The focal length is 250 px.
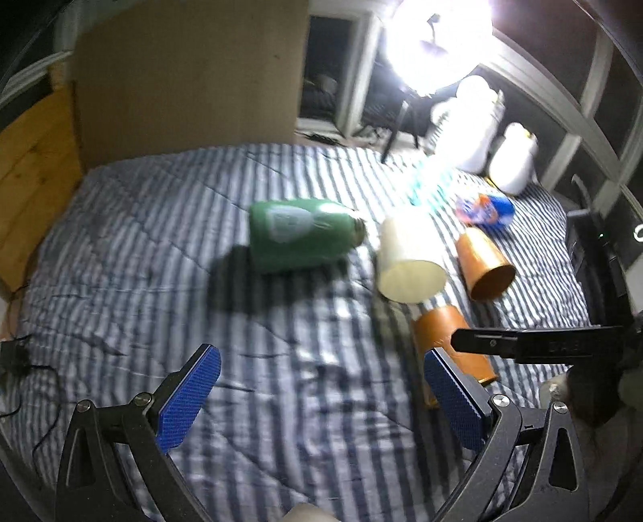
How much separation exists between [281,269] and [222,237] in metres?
0.108

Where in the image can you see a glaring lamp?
(437, 36)

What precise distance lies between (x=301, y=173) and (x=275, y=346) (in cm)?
30.9

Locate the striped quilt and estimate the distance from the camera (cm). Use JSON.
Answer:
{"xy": [160, 240], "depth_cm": 28.8}

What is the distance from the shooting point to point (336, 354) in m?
0.235

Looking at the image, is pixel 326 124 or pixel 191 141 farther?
pixel 326 124

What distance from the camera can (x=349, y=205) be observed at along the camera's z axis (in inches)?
14.92

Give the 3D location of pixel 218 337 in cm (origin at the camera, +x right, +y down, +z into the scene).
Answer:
(-10.4, 6.5, 22.9)

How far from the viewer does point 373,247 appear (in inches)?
13.00

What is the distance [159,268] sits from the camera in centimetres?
26.2

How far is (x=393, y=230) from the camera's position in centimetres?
26.8

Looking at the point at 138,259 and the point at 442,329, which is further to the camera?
the point at 138,259

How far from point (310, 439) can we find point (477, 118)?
72.5 cm

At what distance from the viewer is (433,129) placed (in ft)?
1.783

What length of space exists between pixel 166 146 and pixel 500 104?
827 millimetres

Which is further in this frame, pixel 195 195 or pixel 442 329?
pixel 195 195

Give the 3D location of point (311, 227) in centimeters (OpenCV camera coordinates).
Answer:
(-1.0, -4.5, 24.5)

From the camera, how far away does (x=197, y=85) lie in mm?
346

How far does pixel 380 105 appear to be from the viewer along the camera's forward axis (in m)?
0.535
